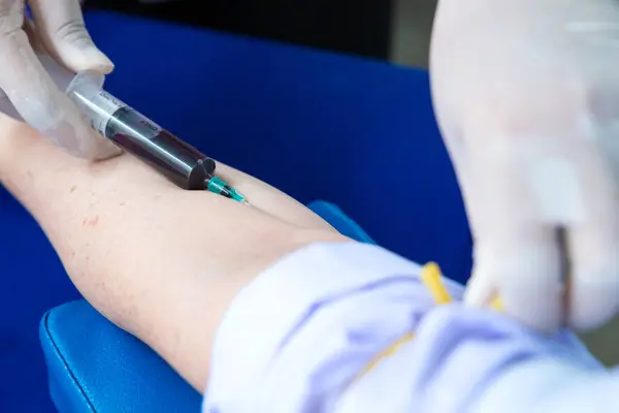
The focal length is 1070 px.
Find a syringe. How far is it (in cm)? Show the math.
Position in the image: (147, 138)
Edge pixels: (70, 85), (246, 202)
Size in the image = √((246 − 70)² + (202 − 85)²) = 211 px
True size ≈ 9.5 cm
Distance = focal length × true size ÷ size in the image = 1070 × 9.5 ÷ 211 = 48.2 cm
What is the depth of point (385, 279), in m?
0.353
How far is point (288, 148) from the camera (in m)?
0.605
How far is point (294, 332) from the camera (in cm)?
33.7
